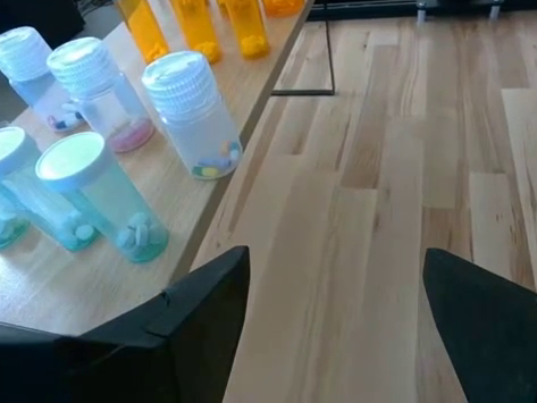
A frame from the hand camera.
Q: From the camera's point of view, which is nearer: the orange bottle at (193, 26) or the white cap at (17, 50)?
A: The white cap
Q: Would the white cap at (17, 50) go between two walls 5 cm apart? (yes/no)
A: Yes
